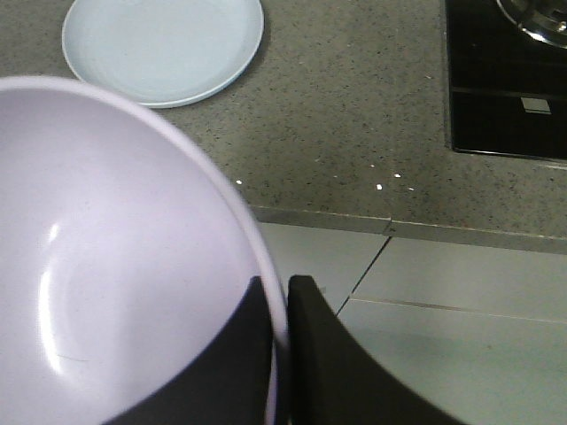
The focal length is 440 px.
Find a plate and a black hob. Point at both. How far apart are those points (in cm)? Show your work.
Plate: at (170, 53), depth ≈ 50.7 cm
Black hob: at (507, 75), depth ≈ 49.4 cm
Difference across the image ≈ 37.6 cm
Depth difference = 50.7 − 49.4 = 1.3 cm
Total distance = √(difference across the image² + depth difference²) = √(37.6² + 1.3²) = 37.6 cm
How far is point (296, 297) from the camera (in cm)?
10.3
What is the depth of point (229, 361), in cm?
7.7
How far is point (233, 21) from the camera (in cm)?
52.5
